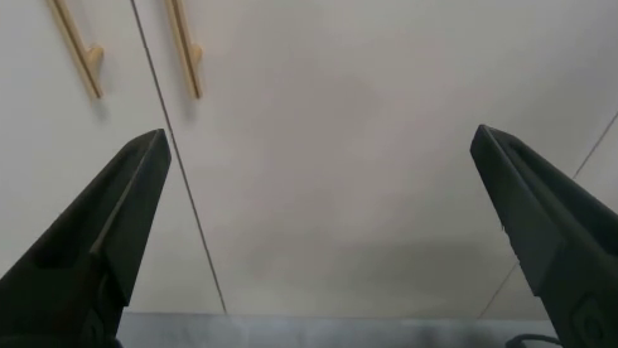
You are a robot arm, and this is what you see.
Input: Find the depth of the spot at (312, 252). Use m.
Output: About 0.504 m from the camera.
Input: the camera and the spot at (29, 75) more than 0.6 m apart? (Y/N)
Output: N.
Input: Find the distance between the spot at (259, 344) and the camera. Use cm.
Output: The spot at (259, 344) sits about 74.6 cm away.
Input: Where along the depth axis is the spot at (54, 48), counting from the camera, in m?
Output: It's about 0.294 m away.
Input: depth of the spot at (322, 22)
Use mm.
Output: The spot at (322, 22) sits about 283 mm away.
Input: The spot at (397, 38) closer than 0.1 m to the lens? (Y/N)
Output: N.
